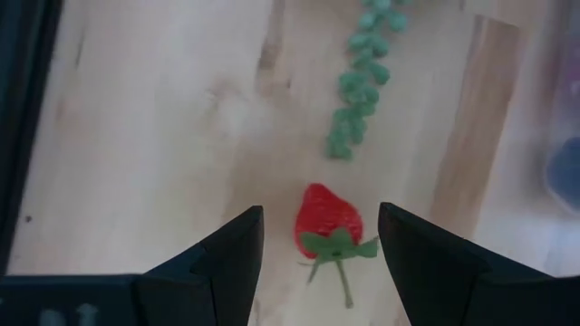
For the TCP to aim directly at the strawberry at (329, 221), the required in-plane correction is 5 mm to the right and 8 mm down.
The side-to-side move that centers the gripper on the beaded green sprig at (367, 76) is 26 mm to the right.
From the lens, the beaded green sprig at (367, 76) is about 141 mm away.
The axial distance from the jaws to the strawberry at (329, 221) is 11 mm.
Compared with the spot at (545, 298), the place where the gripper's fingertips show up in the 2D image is higher.
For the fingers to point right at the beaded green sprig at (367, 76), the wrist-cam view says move up.
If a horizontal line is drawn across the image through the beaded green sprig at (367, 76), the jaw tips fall below it.
